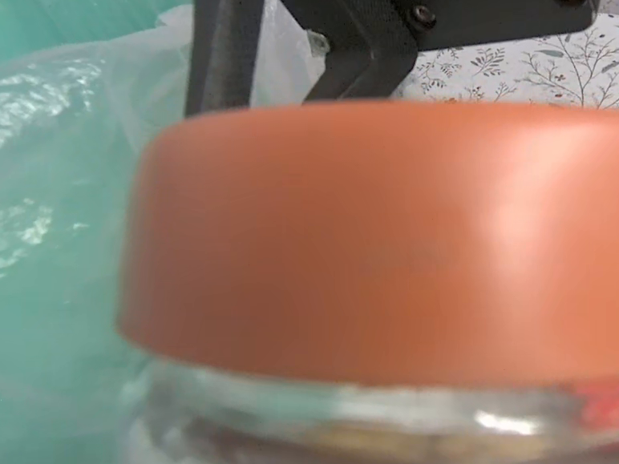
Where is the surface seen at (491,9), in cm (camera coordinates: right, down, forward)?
(4.2, -4.9, 11.8)

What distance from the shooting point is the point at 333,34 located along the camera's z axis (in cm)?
13.5

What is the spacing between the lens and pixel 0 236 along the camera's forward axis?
0.143 meters

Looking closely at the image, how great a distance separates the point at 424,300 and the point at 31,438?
0.160 m

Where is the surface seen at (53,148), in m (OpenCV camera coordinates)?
(-0.055, -0.018, 0.141)

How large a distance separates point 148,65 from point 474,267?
0.407 feet

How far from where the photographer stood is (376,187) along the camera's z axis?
0.154 feet

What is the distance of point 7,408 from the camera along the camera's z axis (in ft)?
0.544

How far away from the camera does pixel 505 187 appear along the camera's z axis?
0.043 meters

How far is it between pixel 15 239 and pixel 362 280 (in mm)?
119

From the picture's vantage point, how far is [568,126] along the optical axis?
44 millimetres

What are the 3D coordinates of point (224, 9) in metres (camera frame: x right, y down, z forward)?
(-0.014, -0.037, 0.101)

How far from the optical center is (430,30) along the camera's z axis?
0.132 m

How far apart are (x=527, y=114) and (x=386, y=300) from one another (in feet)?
0.065

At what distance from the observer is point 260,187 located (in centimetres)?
5.3

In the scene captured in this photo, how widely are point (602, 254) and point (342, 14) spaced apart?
100 millimetres

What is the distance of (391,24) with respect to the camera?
0.440 feet
